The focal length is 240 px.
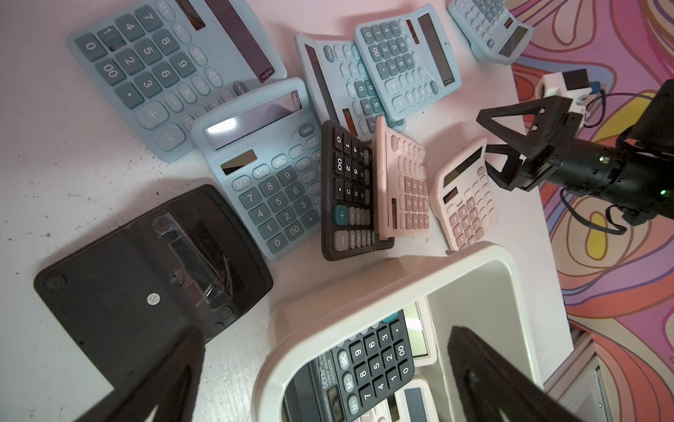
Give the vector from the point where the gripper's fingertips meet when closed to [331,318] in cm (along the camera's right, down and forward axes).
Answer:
(-0.4, 0.8, 3.8)

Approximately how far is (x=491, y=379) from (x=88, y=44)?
1.100ft

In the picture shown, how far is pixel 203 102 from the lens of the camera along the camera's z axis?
22.1cm

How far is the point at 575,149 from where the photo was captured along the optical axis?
28.4 cm

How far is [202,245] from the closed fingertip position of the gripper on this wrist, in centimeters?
16.0

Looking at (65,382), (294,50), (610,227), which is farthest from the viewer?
(610,227)

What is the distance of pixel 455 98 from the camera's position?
394mm

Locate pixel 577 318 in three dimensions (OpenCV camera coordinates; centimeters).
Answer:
(54.5, 23.6, 53.5)

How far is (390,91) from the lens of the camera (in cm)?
29.8

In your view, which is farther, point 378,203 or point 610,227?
point 610,227

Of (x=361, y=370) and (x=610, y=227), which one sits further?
(x=610, y=227)

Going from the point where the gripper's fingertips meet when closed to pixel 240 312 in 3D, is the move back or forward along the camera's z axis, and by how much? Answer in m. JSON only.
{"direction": "forward", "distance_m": 0.116}

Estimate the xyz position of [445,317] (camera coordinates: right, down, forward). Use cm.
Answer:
(12.2, 11.6, 26.6)

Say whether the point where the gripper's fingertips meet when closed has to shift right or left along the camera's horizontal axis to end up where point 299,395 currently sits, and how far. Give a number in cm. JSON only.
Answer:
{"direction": "left", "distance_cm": 3.4}

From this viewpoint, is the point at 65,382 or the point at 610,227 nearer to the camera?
the point at 65,382

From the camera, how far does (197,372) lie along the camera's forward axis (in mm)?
85

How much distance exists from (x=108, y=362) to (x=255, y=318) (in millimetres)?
113

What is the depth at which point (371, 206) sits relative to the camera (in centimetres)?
25.6

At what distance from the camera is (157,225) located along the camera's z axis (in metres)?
0.189

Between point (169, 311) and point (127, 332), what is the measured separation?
33mm

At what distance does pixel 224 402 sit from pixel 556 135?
44.6 cm

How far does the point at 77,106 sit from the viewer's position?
201 millimetres

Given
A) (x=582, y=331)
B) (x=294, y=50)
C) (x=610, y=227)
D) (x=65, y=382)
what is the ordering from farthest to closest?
(x=582, y=331) → (x=610, y=227) → (x=294, y=50) → (x=65, y=382)

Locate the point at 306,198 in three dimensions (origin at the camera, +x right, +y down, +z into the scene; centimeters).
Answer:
(-3.4, -1.0, 25.8)

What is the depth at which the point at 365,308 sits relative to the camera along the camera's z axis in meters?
0.138

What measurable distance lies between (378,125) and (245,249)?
0.181m

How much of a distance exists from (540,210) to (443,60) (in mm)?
348
